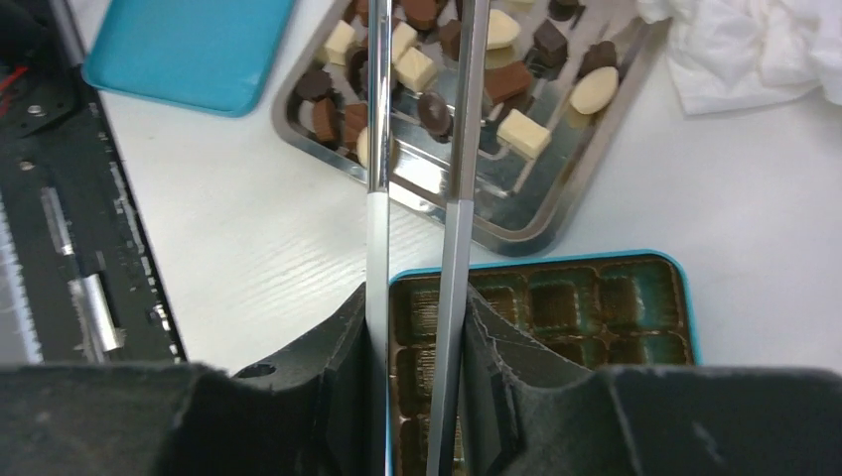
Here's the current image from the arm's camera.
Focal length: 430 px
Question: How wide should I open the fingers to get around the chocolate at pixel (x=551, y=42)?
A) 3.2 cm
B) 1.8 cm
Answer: A

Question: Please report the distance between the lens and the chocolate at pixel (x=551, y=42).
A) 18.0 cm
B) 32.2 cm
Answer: B

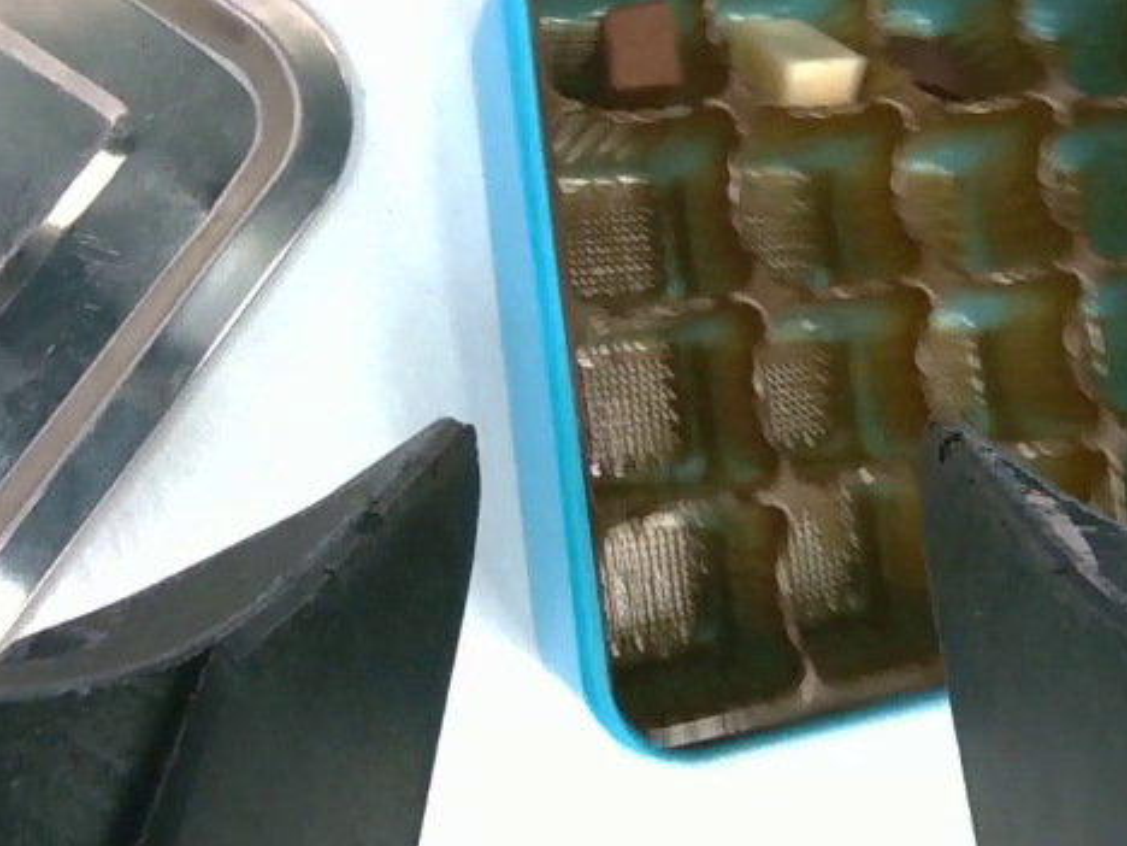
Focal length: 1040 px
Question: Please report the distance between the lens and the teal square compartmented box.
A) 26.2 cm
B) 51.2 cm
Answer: A

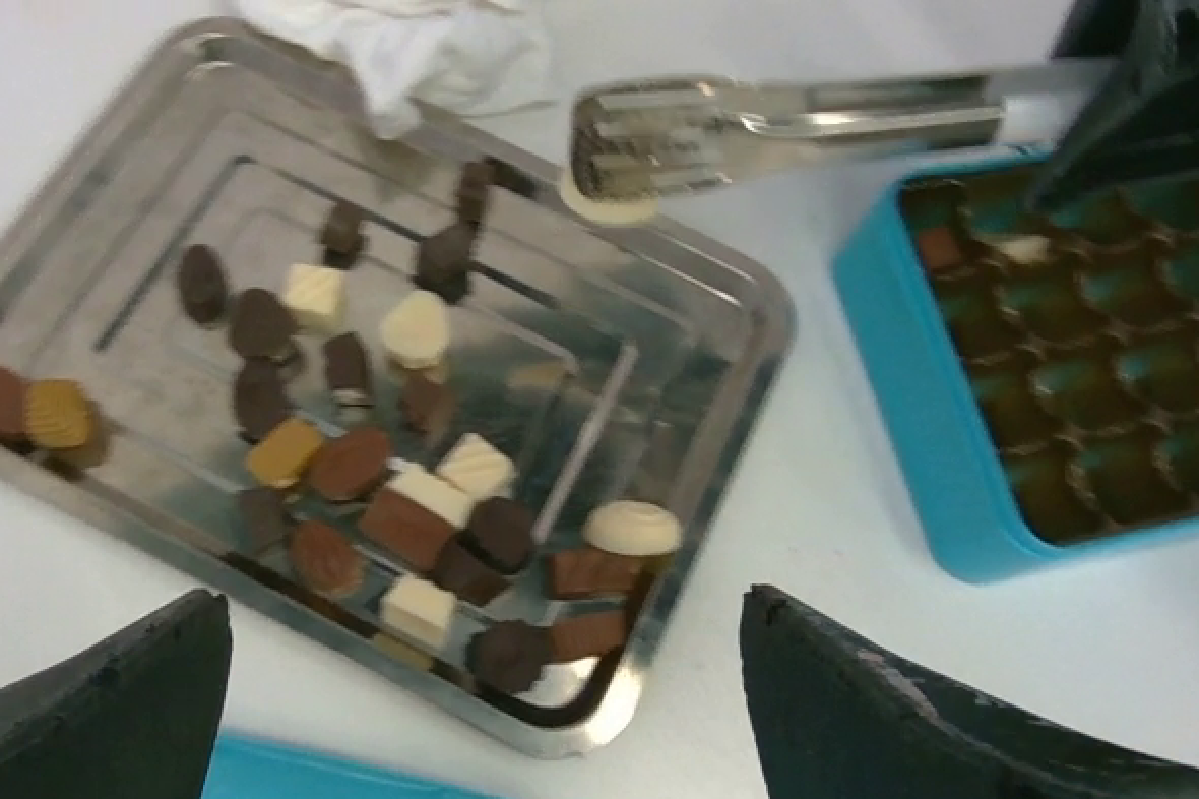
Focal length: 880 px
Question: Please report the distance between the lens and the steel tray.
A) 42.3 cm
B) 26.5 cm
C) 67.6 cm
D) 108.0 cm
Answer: A

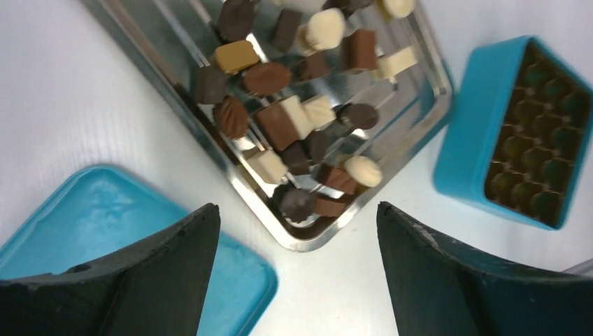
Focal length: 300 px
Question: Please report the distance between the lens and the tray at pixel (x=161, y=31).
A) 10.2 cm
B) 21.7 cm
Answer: B

